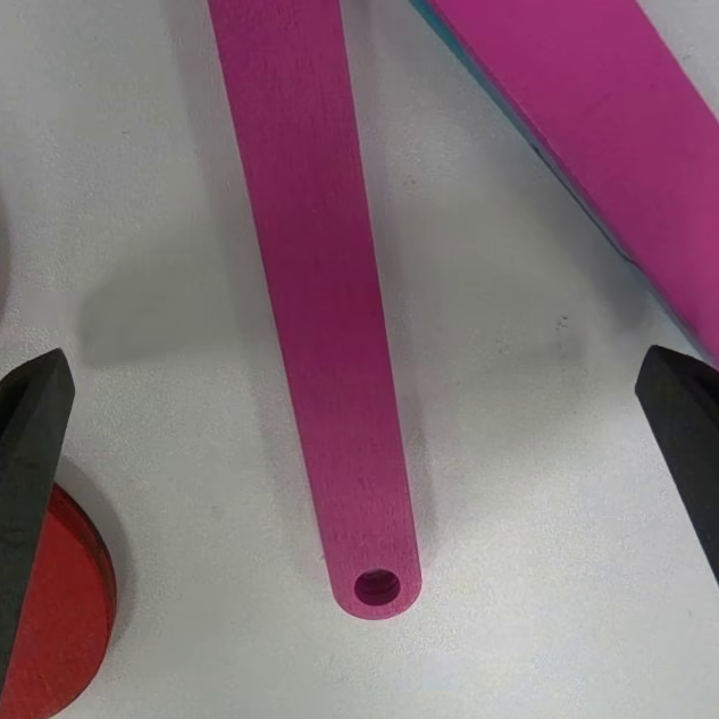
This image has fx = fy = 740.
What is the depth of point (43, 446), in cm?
10.8
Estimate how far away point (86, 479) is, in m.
0.14
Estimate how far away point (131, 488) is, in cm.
14.3
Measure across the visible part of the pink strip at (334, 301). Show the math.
Physical size ≈ 1.8 cm
Edge pixels: (274, 314), (379, 292)
Apparent size = √((379 − 274)² + (314 − 292)²) = 107 px
